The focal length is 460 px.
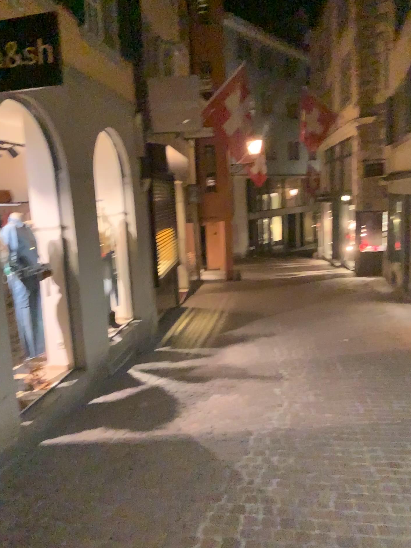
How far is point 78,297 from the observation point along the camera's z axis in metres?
4.73

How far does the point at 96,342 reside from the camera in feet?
16.3

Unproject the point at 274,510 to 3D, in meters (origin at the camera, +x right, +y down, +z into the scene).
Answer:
(0.40, 1.38, 2.72)

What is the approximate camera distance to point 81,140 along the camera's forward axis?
15.5 feet

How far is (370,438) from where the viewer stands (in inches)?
143

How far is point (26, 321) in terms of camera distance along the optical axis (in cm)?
410

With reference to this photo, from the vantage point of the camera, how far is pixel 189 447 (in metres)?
3.55

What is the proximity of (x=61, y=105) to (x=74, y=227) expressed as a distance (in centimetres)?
117

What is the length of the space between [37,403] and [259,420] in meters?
1.90

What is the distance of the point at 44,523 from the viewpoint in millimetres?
2660

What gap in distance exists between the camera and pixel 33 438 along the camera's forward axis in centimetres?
373

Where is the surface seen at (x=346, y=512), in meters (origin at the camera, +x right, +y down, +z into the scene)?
(0.81, 1.37, 2.69)

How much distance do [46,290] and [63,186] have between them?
1.03 meters

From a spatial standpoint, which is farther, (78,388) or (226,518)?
(78,388)

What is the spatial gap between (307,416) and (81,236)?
2.77m

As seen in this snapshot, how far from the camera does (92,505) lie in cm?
282

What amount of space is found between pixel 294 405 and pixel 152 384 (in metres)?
1.53

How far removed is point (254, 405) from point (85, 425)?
1.53 metres

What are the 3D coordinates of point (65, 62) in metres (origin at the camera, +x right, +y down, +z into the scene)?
(-1.41, -2.14, 4.67)
